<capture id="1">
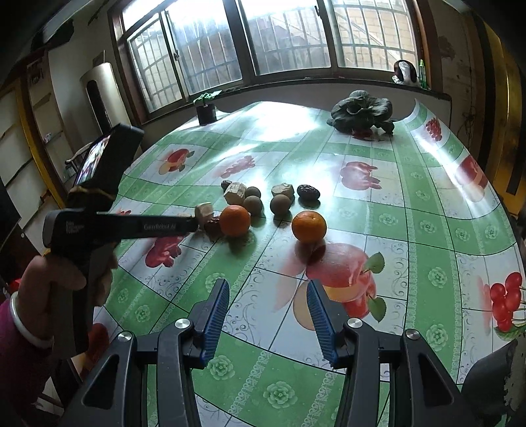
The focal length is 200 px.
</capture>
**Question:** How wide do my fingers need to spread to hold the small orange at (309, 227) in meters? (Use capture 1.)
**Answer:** 0.035

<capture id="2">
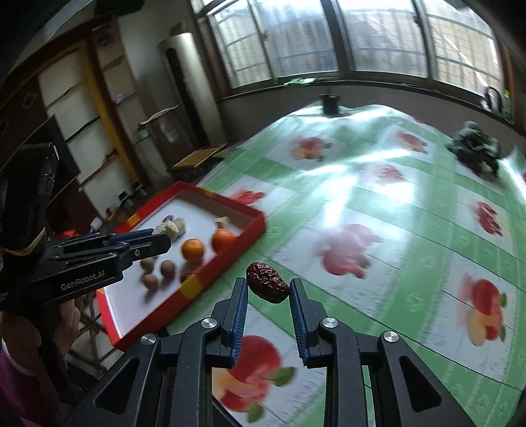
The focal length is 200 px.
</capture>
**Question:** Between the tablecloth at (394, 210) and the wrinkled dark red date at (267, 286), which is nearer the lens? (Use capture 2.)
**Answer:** wrinkled dark red date

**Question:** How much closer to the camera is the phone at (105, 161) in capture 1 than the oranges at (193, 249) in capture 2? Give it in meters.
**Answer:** 0.137

